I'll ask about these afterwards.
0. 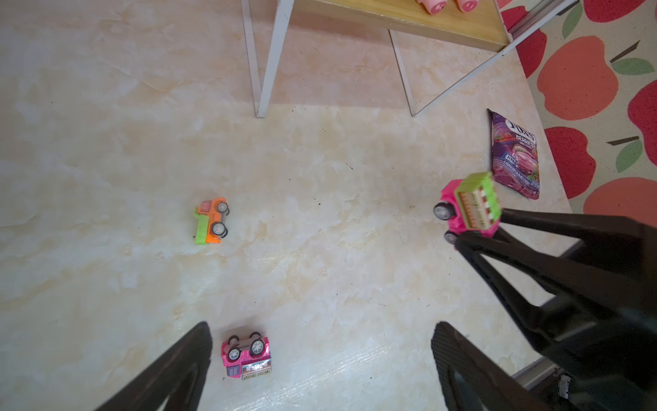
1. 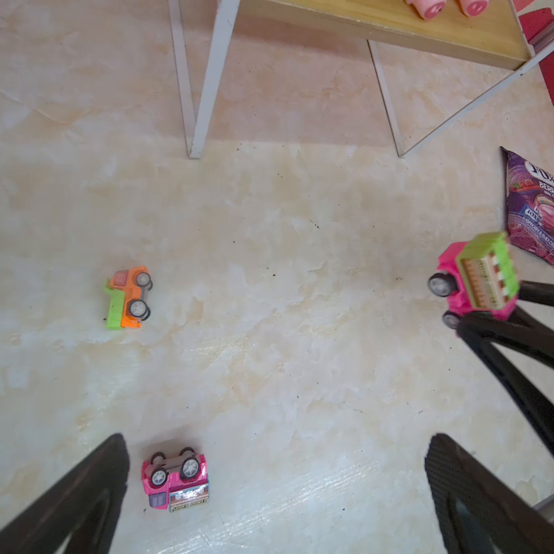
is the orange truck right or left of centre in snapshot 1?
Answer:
left
